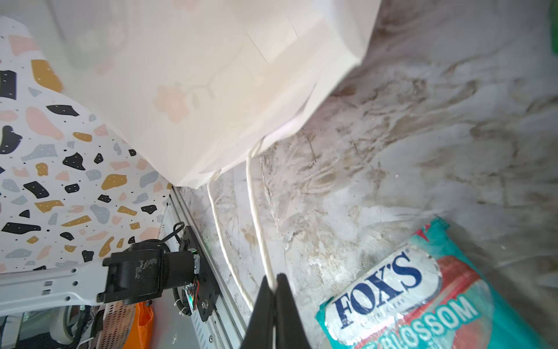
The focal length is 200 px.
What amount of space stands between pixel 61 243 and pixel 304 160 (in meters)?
0.704

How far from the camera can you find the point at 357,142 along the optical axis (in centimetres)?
20.9

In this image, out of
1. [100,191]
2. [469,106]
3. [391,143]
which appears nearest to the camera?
[469,106]

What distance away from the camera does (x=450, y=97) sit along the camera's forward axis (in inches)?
6.23

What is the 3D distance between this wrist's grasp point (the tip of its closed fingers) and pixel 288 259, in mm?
166

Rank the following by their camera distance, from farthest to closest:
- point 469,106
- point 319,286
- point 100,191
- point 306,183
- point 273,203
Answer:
point 100,191 > point 273,203 > point 306,183 > point 319,286 > point 469,106

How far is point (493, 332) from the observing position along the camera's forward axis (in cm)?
10.7

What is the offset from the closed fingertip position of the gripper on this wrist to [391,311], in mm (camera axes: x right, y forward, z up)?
(82, 41, -39)

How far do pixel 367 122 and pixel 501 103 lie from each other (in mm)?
92

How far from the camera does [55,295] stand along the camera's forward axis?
27.3 cm

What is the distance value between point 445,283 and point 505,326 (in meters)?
0.028

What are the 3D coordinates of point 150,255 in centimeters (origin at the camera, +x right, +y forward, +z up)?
(-21.6, 33.7, -13.3)

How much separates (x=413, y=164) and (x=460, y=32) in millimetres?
107

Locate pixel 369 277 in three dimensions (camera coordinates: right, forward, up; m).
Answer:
(0.075, 0.154, -0.076)

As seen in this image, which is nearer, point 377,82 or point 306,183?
point 377,82

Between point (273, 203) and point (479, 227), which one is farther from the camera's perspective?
point (273, 203)

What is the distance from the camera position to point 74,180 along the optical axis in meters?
0.503

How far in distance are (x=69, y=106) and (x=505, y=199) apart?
2.392 ft

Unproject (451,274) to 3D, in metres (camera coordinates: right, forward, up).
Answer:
(0.112, 0.123, -0.060)

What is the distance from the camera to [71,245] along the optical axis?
545mm

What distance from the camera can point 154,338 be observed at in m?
0.534

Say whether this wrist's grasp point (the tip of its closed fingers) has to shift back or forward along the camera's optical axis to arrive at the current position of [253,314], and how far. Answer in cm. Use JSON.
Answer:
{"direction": "back", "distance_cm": 2.6}

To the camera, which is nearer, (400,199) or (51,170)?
(400,199)

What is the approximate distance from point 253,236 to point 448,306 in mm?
236

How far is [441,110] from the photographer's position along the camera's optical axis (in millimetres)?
161

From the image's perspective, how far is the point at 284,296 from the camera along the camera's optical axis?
7.7 centimetres

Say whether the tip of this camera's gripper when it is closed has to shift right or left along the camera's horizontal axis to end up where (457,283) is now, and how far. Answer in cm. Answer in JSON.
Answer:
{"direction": "right", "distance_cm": 11.4}
